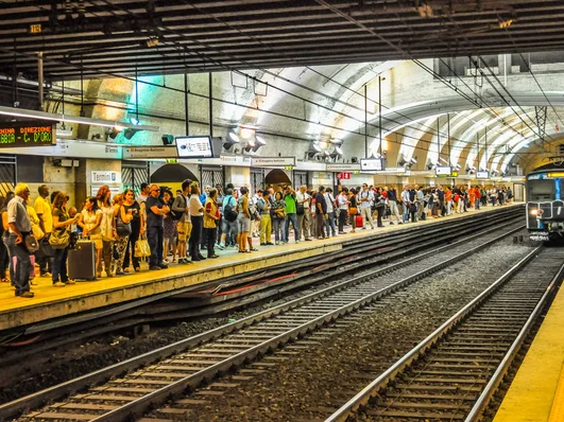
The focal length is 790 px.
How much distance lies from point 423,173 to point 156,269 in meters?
32.8

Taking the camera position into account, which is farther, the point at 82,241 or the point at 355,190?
the point at 355,190

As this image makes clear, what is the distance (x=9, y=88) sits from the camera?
15.6 meters

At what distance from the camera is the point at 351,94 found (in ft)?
116

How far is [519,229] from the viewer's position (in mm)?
38935

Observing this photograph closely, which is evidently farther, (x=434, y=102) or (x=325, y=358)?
(x=434, y=102)

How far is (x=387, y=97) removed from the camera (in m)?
38.6

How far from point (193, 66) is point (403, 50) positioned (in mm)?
4545

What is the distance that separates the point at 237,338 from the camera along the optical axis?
11.4 meters

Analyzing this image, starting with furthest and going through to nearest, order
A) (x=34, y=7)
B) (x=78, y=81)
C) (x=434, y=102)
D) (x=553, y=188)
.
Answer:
(x=434, y=102), (x=553, y=188), (x=78, y=81), (x=34, y=7)

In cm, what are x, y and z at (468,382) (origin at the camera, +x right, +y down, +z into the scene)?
(203, 186, 860)

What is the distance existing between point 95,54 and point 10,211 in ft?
18.8

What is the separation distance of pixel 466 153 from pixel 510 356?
53888 millimetres

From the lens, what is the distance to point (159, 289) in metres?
12.6

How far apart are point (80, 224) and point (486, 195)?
5777 centimetres

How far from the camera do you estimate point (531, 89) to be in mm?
35332

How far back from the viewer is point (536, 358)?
28.0 ft

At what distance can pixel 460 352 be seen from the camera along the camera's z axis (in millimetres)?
10342

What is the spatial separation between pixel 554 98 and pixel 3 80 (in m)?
28.1

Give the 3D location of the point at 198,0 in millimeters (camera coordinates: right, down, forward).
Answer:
(-1199, -3012, 11280)

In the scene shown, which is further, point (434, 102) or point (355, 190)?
point (434, 102)

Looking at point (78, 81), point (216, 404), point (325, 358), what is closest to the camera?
point (216, 404)

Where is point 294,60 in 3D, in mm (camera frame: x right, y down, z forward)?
(269, -3183, 16756)
